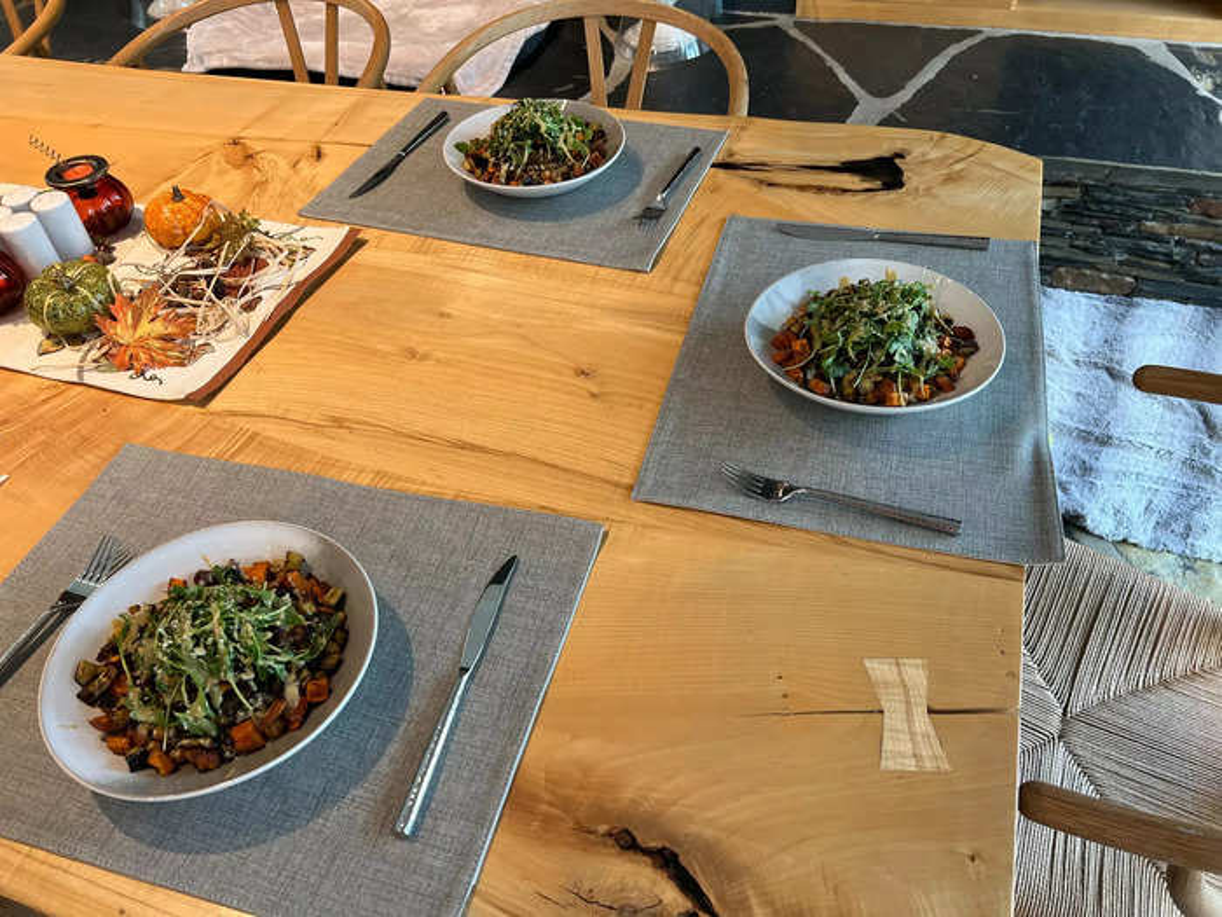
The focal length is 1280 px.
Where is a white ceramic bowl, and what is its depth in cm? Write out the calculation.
Pixel: (151, 589)
Edges: (49, 746), (353, 558)
Apparent size = √((353 - 49)² + (746 - 558)²) = 357 px
Actual size ≈ 23.1 cm
Depth = focal length × actual size / apparent size = 1280 × 23.1 / 357 = 82.8 cm
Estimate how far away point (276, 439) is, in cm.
102.2
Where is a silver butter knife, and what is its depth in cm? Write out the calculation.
Pixel: (458, 692)
Edges: (402, 835), (514, 556)
Apparent size = √((514 - 402)² + (835 - 556)²) = 301 px
Actual size ≈ 19.7 cm
Depth = focal length × actual size / apparent size = 1280 × 19.7 / 301 = 83.8 cm
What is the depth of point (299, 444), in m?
1.01
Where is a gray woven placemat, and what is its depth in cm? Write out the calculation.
Pixel: (522, 219)
Edges: (306, 205), (690, 198)
Apparent size = √((690 - 306)² + (205 - 198)²) = 384 px
Actual size ≈ 37.9 cm
Depth = focal length × actual size / apparent size = 1280 × 37.9 / 384 = 126.3 cm
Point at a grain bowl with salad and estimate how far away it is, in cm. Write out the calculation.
Pixel: (206, 661)
Edges: (49, 748), (367, 577)
Apparent size = √((367 - 49)² + (748 - 577)²) = 361 px
Actual size ≈ 22.8 cm
Depth = focal length × actual size / apparent size = 1280 × 22.8 / 361 = 80.8 cm
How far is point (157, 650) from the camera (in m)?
0.80
